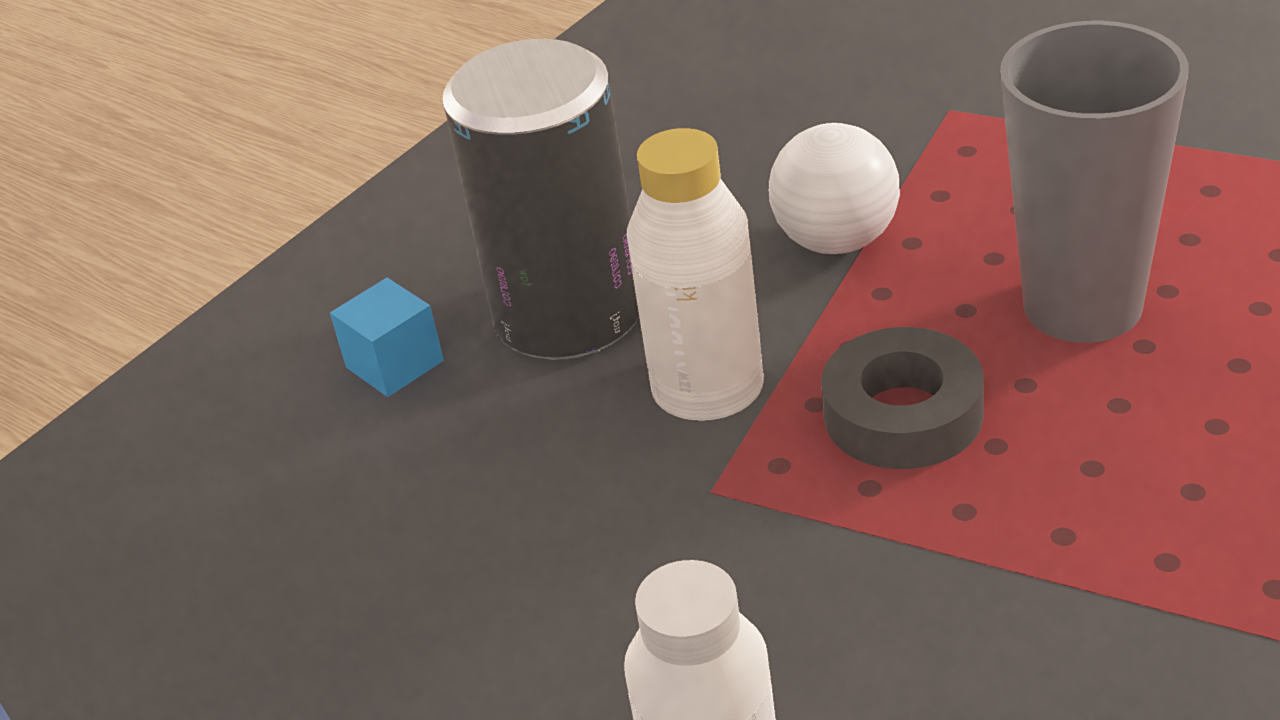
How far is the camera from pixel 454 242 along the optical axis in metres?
0.845

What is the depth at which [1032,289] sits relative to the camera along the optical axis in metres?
0.734

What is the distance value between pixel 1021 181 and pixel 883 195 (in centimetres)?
8.3

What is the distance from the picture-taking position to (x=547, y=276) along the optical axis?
736 mm

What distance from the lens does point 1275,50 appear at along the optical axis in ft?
2.897

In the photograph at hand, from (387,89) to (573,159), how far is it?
1.797 m

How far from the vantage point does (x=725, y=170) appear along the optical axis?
33.95 inches

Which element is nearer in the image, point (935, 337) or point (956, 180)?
point (935, 337)

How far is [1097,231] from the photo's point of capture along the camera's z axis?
0.694m

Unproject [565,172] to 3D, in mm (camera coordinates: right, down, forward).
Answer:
(-29, -73, 706)

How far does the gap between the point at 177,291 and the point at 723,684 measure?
172.7 centimetres

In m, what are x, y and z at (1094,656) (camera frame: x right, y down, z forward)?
(0.154, 0.101, 0.615)

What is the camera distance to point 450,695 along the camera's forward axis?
0.637 metres

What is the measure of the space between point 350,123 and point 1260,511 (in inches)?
73.98

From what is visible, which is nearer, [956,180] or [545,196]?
[545,196]

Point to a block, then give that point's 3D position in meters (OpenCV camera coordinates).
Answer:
(387, 336), at (-0.104, -0.010, 0.750)

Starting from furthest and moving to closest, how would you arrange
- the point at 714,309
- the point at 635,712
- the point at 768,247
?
the point at 768,247 → the point at 714,309 → the point at 635,712

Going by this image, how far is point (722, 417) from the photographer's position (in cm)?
73.0
